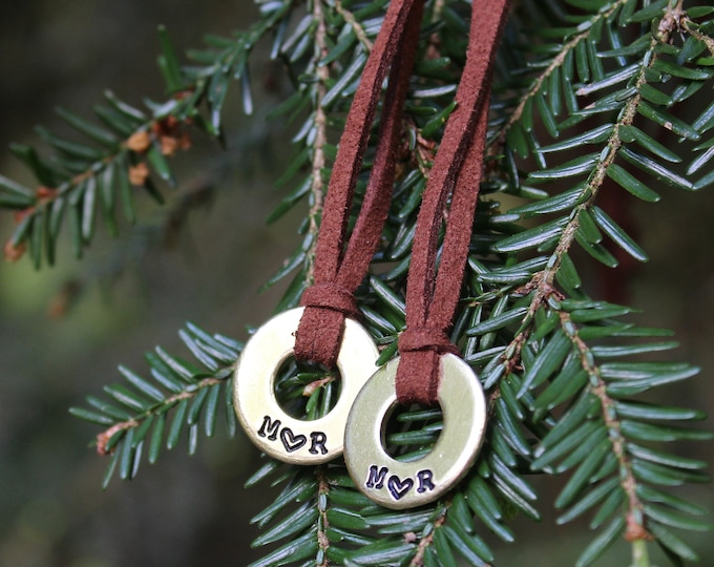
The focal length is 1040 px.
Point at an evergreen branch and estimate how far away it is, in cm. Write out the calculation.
Position in the image: (151, 413)
Edge pixels: (97, 444), (224, 378)
Size in pixels = sqrt((224 - 97)**2 + (444 - 378)**2) = 143 px
Actual size ~ 2.2 cm
Distance = focal length * actual size / size in pixels = 1040 * 2.2 / 143 = 16.0 cm
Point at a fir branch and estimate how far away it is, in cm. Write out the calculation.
Position in the image: (615, 439)
Edge pixels: (567, 313), (643, 563)
Size in pixels = sqrt((643 - 567)**2 + (563 - 313)**2) = 261 px
Actual size ~ 3.1 cm
Distance = focal length * actual size / size in pixels = 1040 * 3.1 / 261 = 12.4 cm
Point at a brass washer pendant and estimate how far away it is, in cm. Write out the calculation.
Position in the image: (429, 466)
Edge pixels: (357, 485), (480, 384)
Size in pixels = sqrt((480 - 357)**2 + (485 - 384)**2) = 159 px
Actual size ~ 2.1 cm
Distance = focal length * actual size / size in pixels = 1040 * 2.1 / 159 = 13.7 cm
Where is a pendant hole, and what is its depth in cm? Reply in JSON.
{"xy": [306, 390], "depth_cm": 14.8}
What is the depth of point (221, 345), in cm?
16.3
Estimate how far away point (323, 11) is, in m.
0.175
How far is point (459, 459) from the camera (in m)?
0.131
